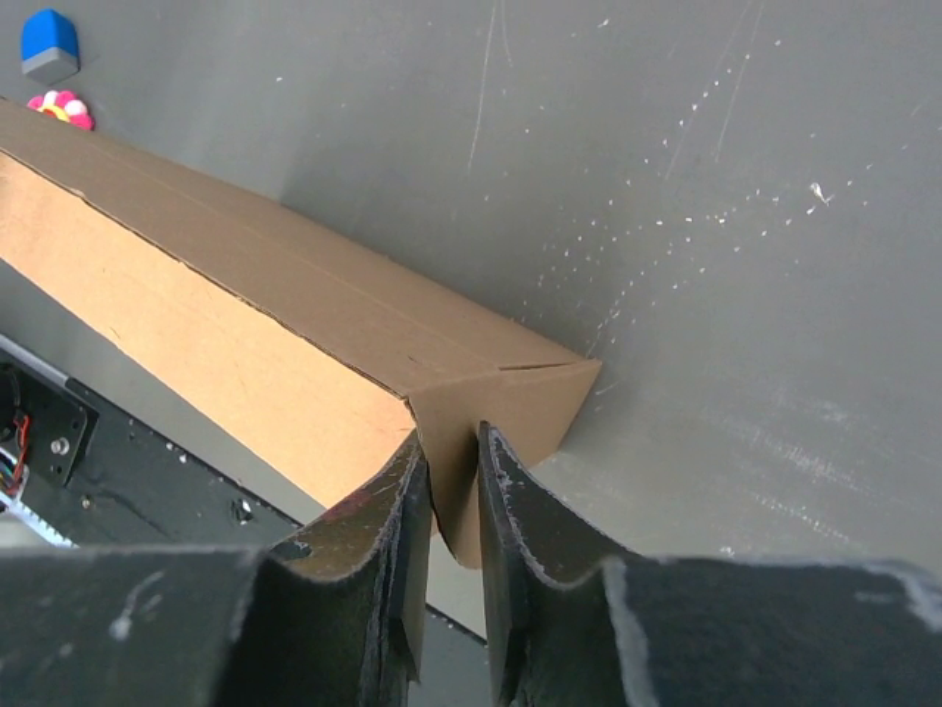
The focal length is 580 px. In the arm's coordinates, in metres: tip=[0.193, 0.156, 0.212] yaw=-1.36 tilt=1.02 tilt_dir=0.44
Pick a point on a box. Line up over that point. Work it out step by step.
Box: at (309, 345)
Going straight down, the gripper lands at: (462, 436)
Offset right in the image ~ -0.049 m
Offset up in the image ~ 0.026 m
Image right, in the arm's axes = (cos(yaw), sin(yaw)) = (cos(-1.36), sin(-1.36)) = (0.209, -0.978)
Image up, in the arm's axes = (-sin(yaw), cos(yaw)) = (0.978, 0.209)
Move = offset right * image right + offset up * image up = -0.049 * (0.209, -0.978) + 0.026 * (0.978, 0.209) = (0.015, 0.053) m
Target = tip + move = (0.193, 0.156) + (0.015, 0.053) = (0.208, 0.209) m
Distance to move = sqrt(0.015**2 + 0.053**2) = 0.055 m
Lined up to begin with (within 0.02 m)? 0.055 >= 0.02, so no
